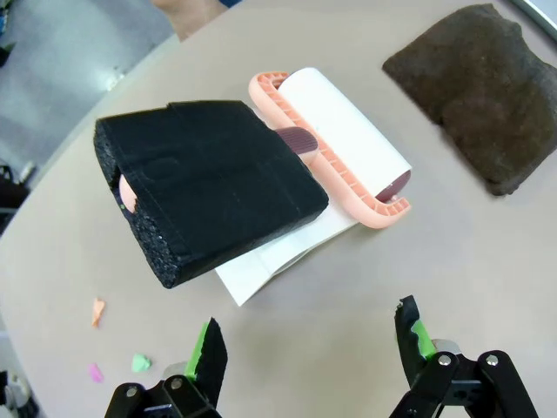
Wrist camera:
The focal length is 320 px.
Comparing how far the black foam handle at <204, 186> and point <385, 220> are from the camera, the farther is point <385, 220>.
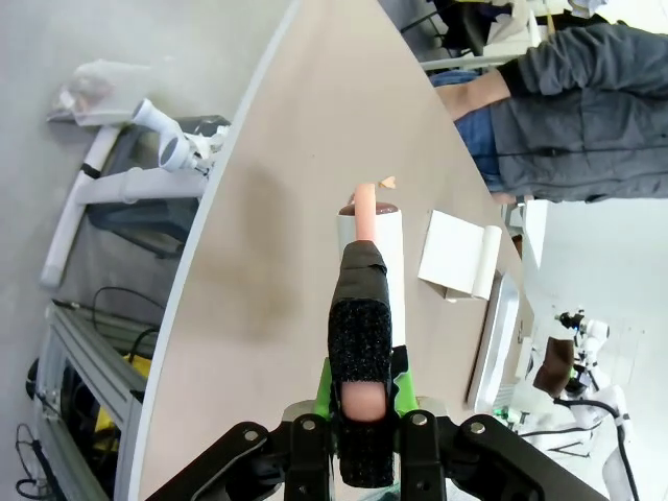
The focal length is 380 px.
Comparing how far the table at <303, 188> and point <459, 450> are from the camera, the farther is the table at <303, 188>.
